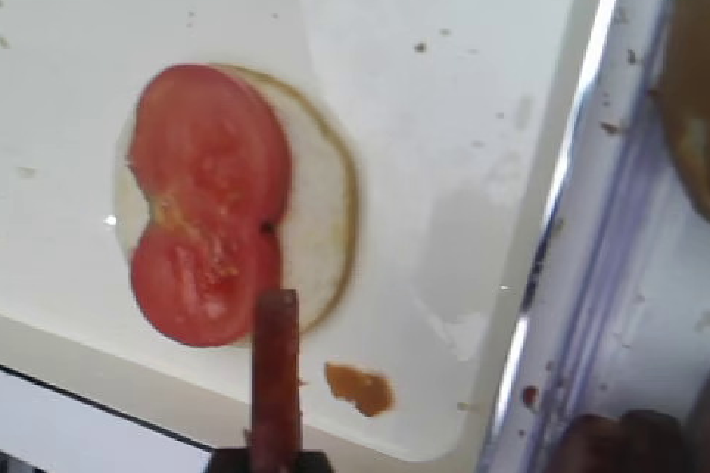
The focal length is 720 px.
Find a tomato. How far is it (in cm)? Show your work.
Position in the image: (206, 153)
Endpoints: (209, 67), (209, 345)
Size in the image = 345 - 67 = 278 px
True size ≈ 8.9 cm
Distance = focal length × true size / size in the image = 720 × 8.9 / 278 = 23.1 cm
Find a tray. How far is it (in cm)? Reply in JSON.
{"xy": [8, 80], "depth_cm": 27.7}
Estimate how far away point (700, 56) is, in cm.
13.3
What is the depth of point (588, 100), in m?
0.182
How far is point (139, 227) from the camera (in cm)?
25.3
